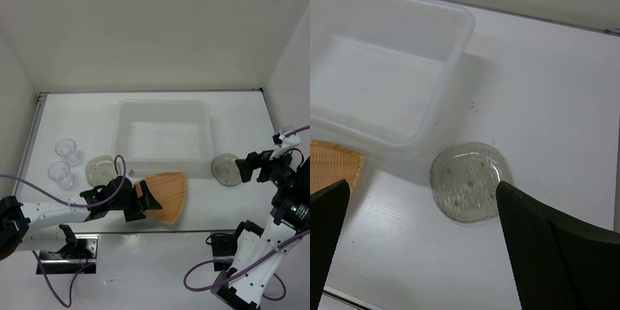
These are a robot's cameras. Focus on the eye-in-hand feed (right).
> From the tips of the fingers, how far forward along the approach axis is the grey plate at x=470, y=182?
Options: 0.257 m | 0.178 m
0.178 m
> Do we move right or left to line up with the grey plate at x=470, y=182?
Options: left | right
right
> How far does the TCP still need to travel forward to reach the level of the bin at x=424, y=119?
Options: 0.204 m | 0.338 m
0.204 m
